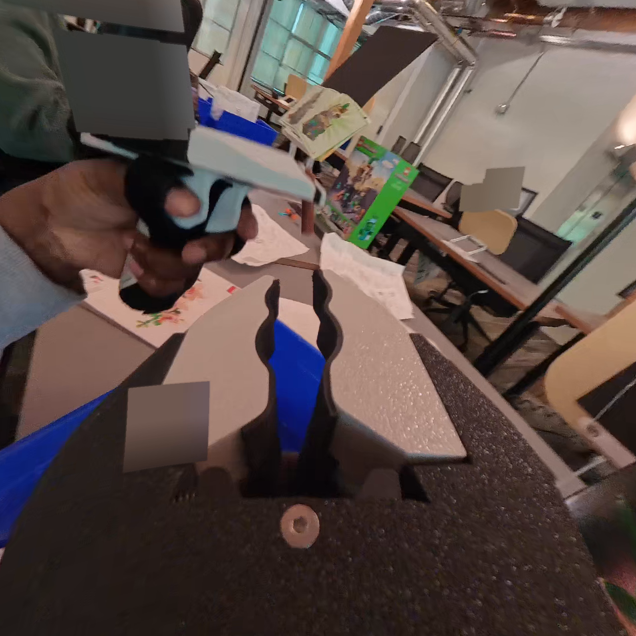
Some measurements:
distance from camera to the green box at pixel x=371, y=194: 889 mm
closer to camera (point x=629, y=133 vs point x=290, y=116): point x=290, y=116
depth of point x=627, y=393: 353 mm
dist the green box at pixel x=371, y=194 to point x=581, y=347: 645 mm
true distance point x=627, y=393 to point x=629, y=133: 5582 mm
